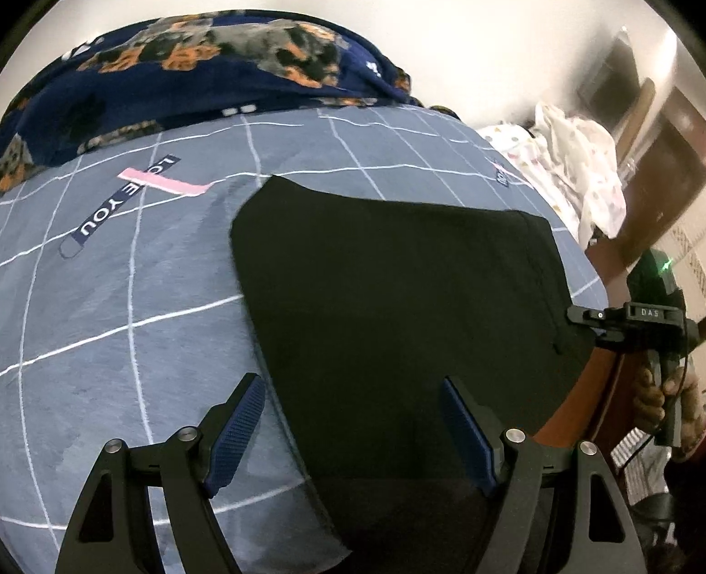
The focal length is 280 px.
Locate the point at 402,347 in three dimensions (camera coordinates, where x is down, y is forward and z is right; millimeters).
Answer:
(37, 169, 31)

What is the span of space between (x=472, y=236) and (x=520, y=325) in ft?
0.299

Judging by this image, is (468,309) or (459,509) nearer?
(459,509)

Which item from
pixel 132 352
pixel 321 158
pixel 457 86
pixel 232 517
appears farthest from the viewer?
pixel 457 86

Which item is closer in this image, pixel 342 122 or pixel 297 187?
pixel 297 187

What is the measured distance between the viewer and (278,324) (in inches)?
6.43

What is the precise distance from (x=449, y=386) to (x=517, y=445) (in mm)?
39

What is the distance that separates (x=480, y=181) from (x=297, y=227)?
0.344 m

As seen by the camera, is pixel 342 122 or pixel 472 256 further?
pixel 342 122

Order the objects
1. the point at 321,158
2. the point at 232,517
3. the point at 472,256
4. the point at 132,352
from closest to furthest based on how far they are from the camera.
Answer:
the point at 232,517 → the point at 132,352 → the point at 472,256 → the point at 321,158

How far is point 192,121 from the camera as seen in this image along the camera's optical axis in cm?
28.0

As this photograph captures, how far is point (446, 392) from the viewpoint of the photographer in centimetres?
9.7

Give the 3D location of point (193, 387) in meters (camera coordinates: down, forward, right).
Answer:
(0.058, 0.138, -0.094)

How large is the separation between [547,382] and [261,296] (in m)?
0.231

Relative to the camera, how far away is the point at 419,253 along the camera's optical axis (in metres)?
0.215

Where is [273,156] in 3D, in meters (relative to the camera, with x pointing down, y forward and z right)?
(-0.145, 0.276, -0.086)

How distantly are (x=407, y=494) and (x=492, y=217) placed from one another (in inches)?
10.13

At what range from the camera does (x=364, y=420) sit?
0.463ft

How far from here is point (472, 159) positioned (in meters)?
0.453

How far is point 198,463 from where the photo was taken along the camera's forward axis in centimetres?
5.5

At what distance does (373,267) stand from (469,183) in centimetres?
28.8

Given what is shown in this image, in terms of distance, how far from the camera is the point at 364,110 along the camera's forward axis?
16.62 inches

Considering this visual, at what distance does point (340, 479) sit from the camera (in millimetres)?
123
